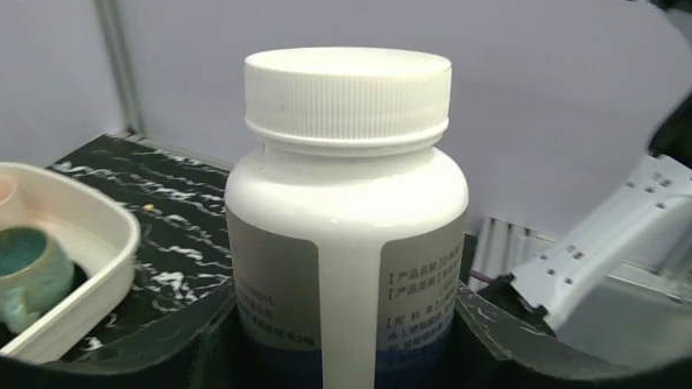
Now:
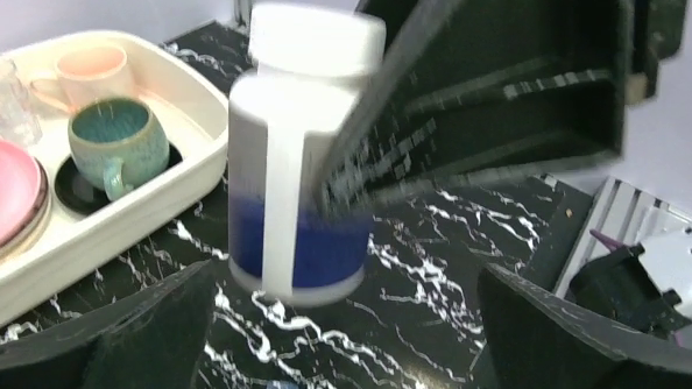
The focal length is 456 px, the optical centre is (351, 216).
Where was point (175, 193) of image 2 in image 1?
[85, 311]
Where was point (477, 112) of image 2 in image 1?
moved
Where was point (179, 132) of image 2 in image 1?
[81, 249]
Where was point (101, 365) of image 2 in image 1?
on the gripper
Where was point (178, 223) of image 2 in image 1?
[92, 339]
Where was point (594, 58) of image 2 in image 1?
moved
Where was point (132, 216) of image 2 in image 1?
[41, 342]
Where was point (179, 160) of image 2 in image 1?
[86, 276]
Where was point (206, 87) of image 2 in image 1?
[104, 202]
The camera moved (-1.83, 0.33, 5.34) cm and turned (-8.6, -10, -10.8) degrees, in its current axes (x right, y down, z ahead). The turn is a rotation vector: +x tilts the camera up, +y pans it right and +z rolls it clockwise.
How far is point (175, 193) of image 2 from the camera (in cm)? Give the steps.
In image 1: (85, 311)
Lens distortion: small
With the camera's turn undone = (85, 311) rotated by (8.6, 10, 10.8) degrees = (179, 197)
Shift in x = 179 - 175 = 4 px, too small to triangulate
Depth by eye: about 50.8 cm
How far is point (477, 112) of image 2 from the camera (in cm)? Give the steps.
In image 1: it moved, so can't triangulate
Depth by eye: about 11.5 cm
